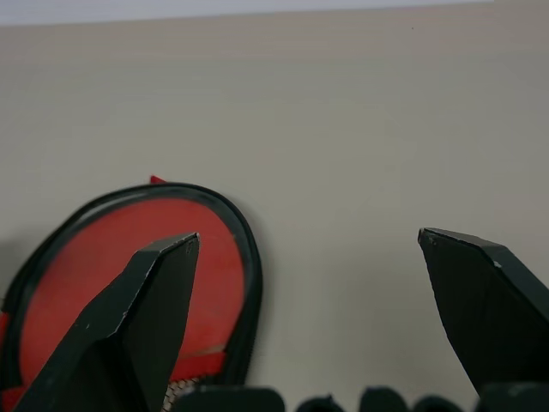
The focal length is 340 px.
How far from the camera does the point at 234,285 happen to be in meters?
0.198

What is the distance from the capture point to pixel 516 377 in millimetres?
64

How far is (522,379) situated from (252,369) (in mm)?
148

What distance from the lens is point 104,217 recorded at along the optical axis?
0.851 feet

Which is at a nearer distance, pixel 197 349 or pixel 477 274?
pixel 477 274

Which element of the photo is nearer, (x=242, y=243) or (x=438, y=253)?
(x=438, y=253)

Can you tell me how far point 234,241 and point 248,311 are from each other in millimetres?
49

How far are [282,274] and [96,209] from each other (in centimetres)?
15.8

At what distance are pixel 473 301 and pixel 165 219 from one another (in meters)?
0.210

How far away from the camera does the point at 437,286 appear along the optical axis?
0.299 ft

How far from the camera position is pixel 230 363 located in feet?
0.562

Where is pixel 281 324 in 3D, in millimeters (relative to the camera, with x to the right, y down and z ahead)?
(7, 70, 198)

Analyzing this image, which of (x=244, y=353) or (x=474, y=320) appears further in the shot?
(x=244, y=353)

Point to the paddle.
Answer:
(90, 253)

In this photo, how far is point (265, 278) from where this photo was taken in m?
0.219

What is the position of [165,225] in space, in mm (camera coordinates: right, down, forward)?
(-75, 14, 243)

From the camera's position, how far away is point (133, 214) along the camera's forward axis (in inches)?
10.09

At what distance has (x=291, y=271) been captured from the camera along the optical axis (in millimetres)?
219
